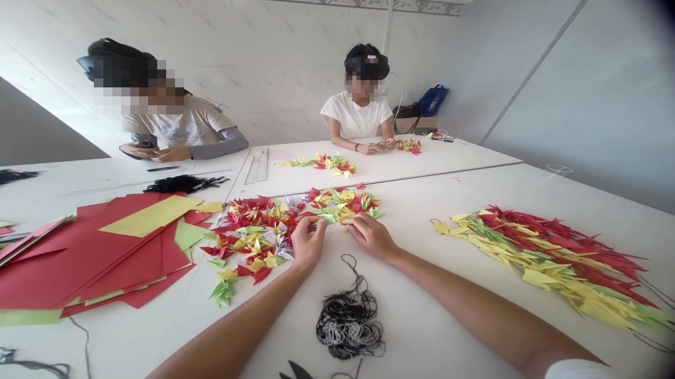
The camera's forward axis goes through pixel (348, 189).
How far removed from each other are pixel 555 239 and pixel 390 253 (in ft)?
1.357

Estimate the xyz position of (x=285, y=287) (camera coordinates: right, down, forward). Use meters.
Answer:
(-0.102, 0.211, 0.271)

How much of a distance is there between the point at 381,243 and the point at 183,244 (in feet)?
1.505

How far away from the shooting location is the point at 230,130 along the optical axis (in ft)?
2.795

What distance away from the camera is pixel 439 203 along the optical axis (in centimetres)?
54.0

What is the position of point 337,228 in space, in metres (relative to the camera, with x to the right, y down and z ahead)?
(-0.027, 0.130, 0.425)

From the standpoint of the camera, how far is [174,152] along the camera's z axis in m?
0.686

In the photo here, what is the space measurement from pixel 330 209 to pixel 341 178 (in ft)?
0.664

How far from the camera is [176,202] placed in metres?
0.499

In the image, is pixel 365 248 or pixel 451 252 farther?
pixel 451 252

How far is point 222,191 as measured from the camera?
567 millimetres

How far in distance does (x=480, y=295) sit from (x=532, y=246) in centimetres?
24.1

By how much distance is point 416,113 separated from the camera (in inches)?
73.80

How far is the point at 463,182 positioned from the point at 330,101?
0.852 metres

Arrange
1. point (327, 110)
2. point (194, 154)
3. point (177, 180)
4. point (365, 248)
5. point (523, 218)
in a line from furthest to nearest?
1. point (327, 110)
2. point (194, 154)
3. point (177, 180)
4. point (523, 218)
5. point (365, 248)

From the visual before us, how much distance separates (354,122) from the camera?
0.999 metres

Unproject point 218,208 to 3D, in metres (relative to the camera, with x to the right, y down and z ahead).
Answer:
(-0.385, 0.075, 0.494)

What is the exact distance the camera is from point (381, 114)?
102.0 cm

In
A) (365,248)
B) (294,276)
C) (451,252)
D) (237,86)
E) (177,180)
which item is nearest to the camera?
(294,276)

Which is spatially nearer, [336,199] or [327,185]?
[336,199]

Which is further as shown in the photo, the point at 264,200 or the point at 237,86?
the point at 237,86

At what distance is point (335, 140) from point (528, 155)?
121.2 cm

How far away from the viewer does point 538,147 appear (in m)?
0.987
